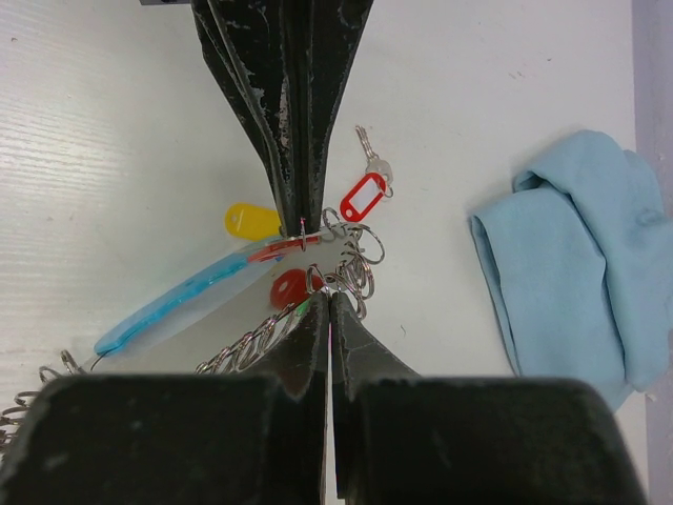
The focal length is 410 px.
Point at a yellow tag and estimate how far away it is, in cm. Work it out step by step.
Pixel: (248, 221)
Endpoints: (248, 239), (256, 206)
Span in pixels = sqrt((256 - 248)^2 + (239 - 206)^2) = 34 px
True span: about 2.3 cm
Depth = focal length * true span / span in pixels = 410 * 2.3 / 34 = 27.7 cm
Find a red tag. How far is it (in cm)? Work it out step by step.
Pixel: (368, 192)
Endpoints: (353, 188), (373, 206)
Span in pixels = sqrt((373 - 353)^2 + (206 - 188)^2) = 27 px
True span: about 2.1 cm
Depth = focal length * true span / span in pixels = 410 * 2.1 / 27 = 31.9 cm
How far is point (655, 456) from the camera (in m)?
0.51
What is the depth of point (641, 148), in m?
0.55
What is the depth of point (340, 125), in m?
0.32
